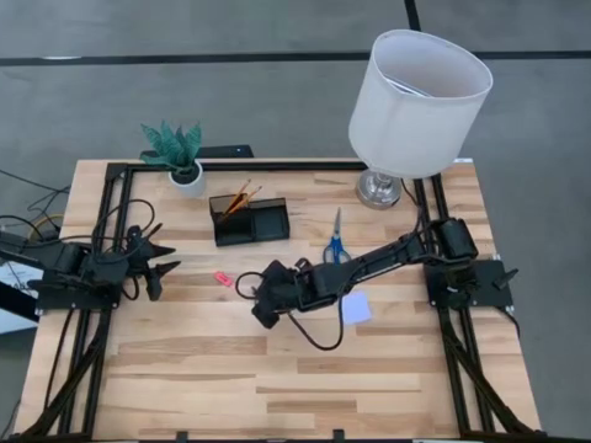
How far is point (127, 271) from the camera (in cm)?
87.9
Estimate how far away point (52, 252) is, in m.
0.82
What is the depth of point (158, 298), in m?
0.90
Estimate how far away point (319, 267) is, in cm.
76.6
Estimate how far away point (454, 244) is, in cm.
68.0
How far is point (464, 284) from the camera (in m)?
0.90
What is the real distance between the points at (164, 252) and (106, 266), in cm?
19.8
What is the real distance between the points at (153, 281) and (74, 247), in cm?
17.8
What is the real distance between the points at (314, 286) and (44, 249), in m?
0.57
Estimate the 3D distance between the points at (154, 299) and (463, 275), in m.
0.70
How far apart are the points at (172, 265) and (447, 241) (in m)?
0.61
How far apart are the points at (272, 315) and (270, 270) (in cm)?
10.4
